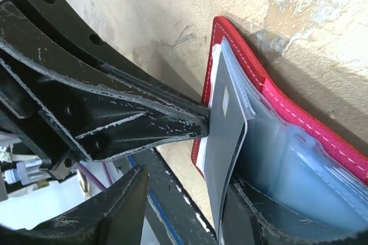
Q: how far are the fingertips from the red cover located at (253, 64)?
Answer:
0.064 m
